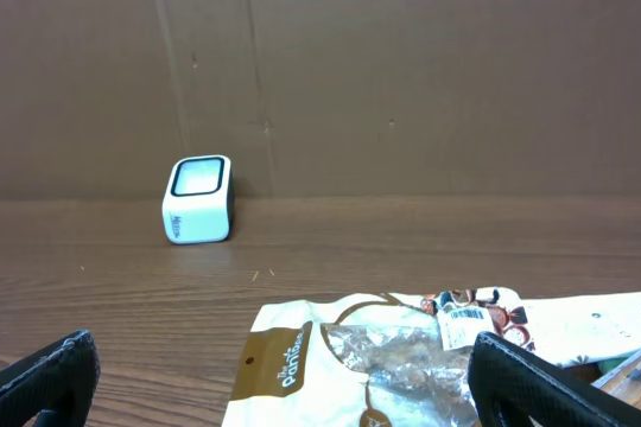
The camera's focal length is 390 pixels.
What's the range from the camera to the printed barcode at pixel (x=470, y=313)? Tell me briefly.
31 cm from the camera.

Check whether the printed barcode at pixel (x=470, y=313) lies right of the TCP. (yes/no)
yes

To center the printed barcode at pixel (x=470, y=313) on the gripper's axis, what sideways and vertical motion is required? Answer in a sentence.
Go 15 cm right and 13 cm down.

